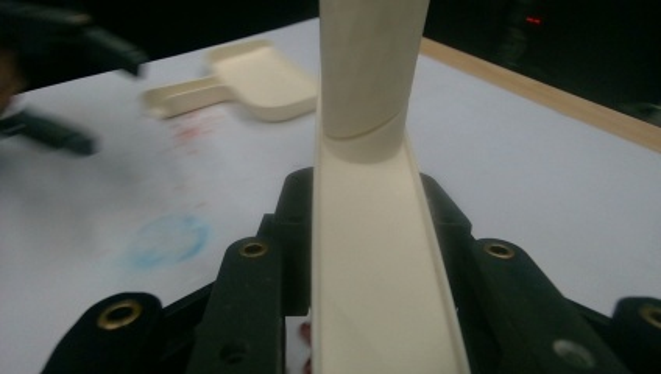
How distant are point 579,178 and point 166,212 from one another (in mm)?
338

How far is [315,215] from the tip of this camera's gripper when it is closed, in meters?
0.03

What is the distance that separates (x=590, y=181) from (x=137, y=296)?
340 mm

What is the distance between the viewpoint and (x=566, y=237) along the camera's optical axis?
0.24m

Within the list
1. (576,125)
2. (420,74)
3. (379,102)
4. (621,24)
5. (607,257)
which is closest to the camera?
(379,102)

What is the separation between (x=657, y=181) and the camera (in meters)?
0.29

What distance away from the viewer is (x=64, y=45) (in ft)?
0.75

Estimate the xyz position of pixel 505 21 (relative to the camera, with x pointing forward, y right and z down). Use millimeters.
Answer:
(1577, 825, -778)

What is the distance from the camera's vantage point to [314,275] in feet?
0.24

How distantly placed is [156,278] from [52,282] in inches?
2.50

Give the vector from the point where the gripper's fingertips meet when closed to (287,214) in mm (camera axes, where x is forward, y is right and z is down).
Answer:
(-27, -19, 0)

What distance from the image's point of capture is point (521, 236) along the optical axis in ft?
0.79

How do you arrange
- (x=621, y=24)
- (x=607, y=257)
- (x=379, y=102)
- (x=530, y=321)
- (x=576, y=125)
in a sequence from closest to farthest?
(x=530, y=321), (x=379, y=102), (x=607, y=257), (x=576, y=125), (x=621, y=24)

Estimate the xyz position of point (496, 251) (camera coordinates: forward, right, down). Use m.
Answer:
(0.072, 0.036, 0.014)

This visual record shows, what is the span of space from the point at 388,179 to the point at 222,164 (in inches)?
9.04

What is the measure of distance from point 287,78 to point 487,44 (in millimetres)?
1504

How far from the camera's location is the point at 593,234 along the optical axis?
0.24 metres

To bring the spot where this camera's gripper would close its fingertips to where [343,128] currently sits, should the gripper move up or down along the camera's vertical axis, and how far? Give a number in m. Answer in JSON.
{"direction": "up", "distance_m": 0.022}

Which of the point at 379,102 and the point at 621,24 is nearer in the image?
the point at 379,102

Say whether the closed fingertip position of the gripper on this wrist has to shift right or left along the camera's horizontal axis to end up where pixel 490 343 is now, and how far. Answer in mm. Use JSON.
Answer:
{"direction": "right", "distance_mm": 20}

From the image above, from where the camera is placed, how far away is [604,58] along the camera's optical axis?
1.41 m

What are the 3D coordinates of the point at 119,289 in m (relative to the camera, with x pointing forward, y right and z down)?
(0.206, -0.129, 0.063)

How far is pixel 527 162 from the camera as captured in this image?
30.2cm

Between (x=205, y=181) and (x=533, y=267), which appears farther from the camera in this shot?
(x=205, y=181)

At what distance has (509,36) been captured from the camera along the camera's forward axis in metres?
1.67

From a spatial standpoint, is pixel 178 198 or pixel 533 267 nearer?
pixel 533 267

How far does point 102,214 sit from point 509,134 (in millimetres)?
363
